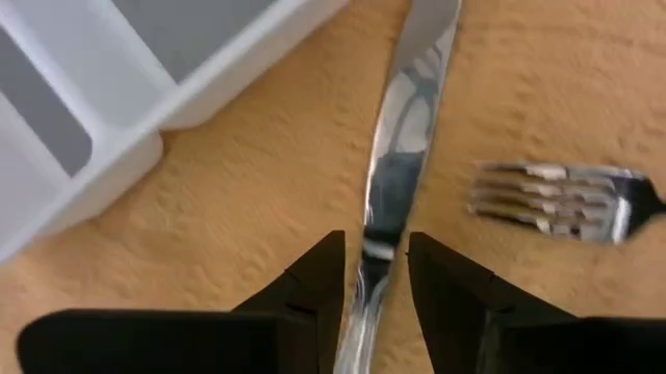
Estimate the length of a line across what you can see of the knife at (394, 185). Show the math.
Real size ~ 1.6 cm
Edges: (367, 179), (415, 191)
Size in the image = sqrt((415 - 367)**2 + (191 - 179)**2) = 49 px
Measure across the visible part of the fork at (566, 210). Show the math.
Real size ~ 2.3 cm
Edges: (564, 237), (571, 166)
Size in the image = sqrt((571 - 564)**2 + (237 - 166)**2) = 71 px
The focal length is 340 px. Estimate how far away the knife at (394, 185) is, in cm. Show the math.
Distance = focal length * real size / size in the image = 340 * 1.6 / 49 = 11.1 cm
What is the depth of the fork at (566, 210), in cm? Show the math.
Distance = focal length * real size / size in the image = 340 * 2.3 / 71 = 11.0 cm
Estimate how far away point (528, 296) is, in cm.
6.4
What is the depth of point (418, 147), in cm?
11.1
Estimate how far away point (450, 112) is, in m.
0.11
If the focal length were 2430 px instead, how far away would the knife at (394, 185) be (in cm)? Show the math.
Distance = focal length * real size / size in the image = 2430 * 1.6 / 49 = 79.3 cm
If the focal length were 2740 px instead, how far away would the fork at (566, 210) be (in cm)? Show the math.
Distance = focal length * real size / size in the image = 2740 * 2.3 / 71 = 88.8 cm
